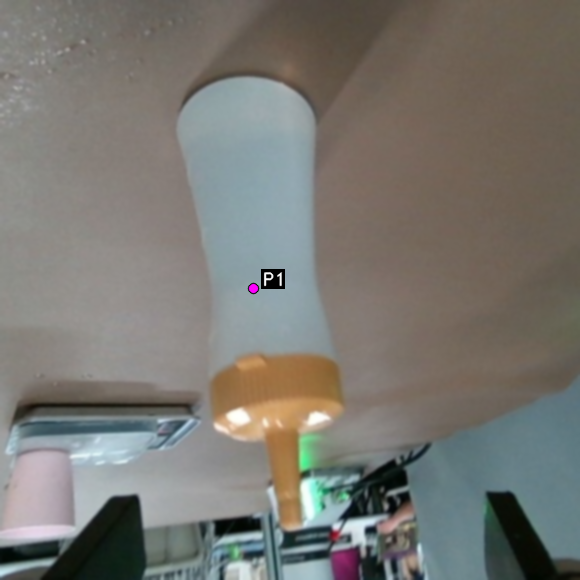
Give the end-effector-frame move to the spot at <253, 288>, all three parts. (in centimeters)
2.9cm left, then 5.2cm up, then 7.6cm forward
